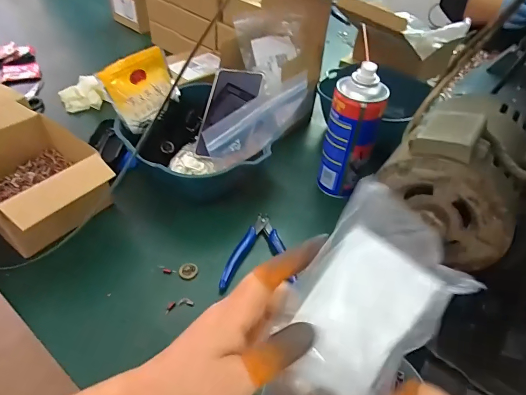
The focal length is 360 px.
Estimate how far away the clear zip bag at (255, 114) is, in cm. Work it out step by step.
Endpoints: (209, 156), (307, 79)
True span ~ 16.0 cm
Span in pixels = sqrt((307 - 209)**2 + (156 - 79)**2) = 125 px
Depth = focal length * true span / span in pixels = 360 * 16.0 / 125 = 46.1 cm
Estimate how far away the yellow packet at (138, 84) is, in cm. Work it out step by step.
Endpoints: (106, 66), (142, 132)
True span ~ 10.8 cm
Span in pixels = sqrt((142 - 106)**2 + (132 - 66)**2) = 75 px
Depth = focal length * true span / span in pixels = 360 * 10.8 / 75 = 51.8 cm
